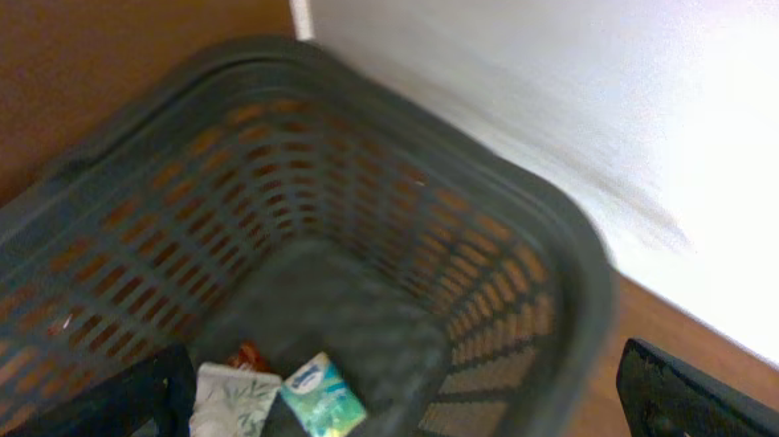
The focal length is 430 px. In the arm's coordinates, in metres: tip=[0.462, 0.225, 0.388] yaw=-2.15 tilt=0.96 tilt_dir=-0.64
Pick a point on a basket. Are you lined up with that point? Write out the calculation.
Basket: at (277, 213)
Spot straight below the gripper: (375, 428)
Offset right in the picture: about -0.108 m
Offset up in the picture: about 0.190 m
Picture right, in the arm's axes = (cos(yaw), sin(yaw)) = (cos(-2.15), sin(-2.15)) = (-0.547, -0.837)
Picture up, in the arm's axes = (-sin(yaw), cos(yaw)) = (0.837, -0.547)
Move = offset right * picture right + offset up * picture up = -0.108 * (-0.547, -0.837) + 0.190 * (0.837, -0.547) = (0.218, -0.014) m
Target = tip + move = (0.462, 0.225) + (0.218, -0.014) = (0.680, 0.211) m
Length of the move = sqrt(0.218^2 + (-0.014)^2) = 0.218 m
Lined up (within 0.02 m)? 0.218 >= 0.02, so no
